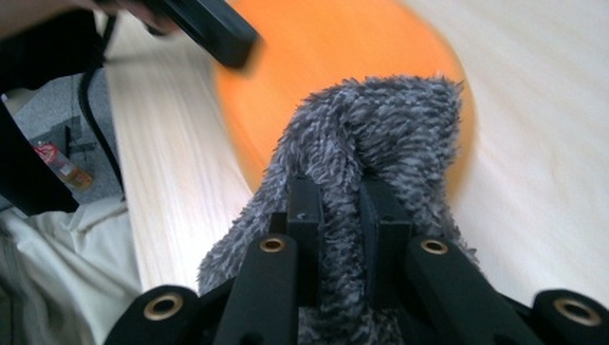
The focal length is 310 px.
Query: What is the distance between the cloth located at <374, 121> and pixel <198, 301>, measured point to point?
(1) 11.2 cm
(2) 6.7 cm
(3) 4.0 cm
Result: 2
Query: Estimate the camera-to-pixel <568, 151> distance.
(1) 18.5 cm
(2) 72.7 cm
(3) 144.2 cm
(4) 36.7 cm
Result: 1
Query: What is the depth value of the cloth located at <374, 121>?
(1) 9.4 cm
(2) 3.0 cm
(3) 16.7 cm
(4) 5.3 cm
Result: 1
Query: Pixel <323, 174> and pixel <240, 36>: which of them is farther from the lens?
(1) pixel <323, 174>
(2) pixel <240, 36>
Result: 2
